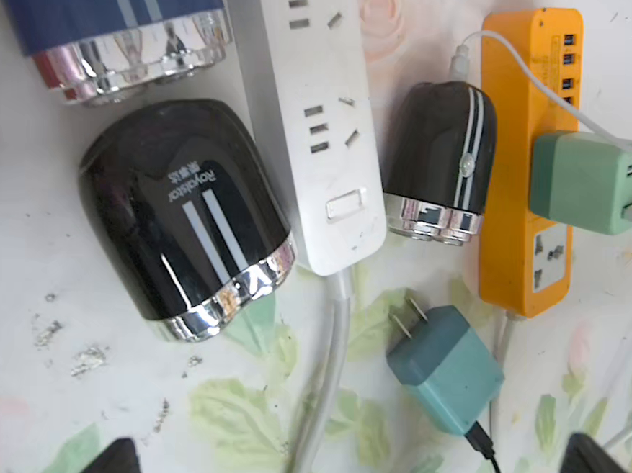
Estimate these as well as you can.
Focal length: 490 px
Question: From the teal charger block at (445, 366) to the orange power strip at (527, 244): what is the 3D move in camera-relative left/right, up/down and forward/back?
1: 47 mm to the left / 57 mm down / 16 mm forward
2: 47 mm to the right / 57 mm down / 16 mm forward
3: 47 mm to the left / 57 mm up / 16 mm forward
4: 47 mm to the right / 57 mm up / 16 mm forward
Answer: 4

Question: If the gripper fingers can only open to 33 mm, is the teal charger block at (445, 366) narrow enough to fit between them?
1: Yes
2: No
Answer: 2

